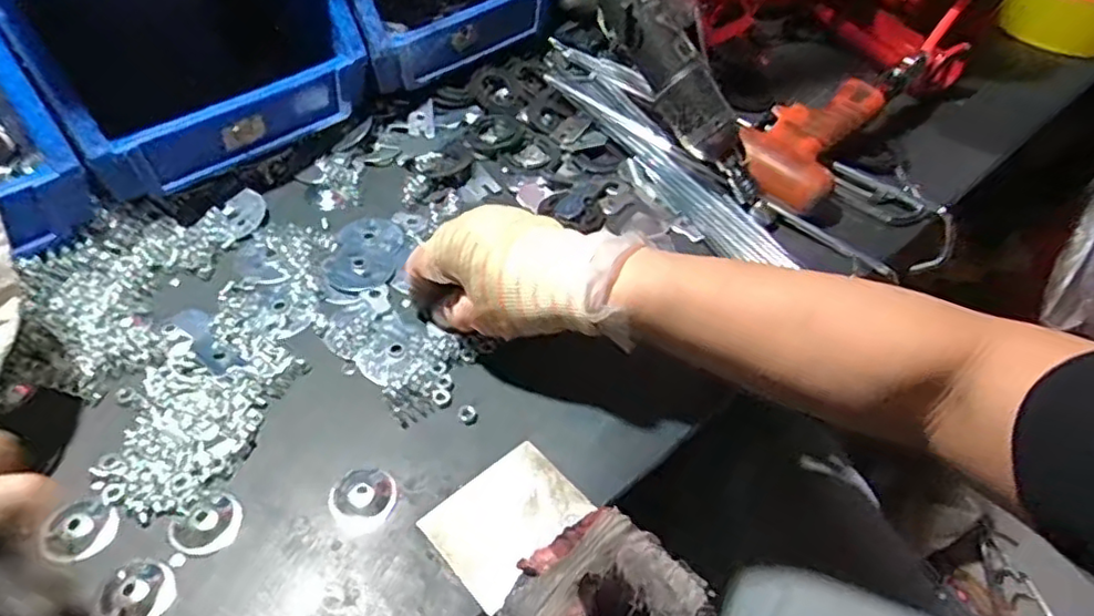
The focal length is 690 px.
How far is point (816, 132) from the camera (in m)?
0.517
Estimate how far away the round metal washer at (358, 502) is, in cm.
35.9
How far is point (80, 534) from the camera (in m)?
0.335
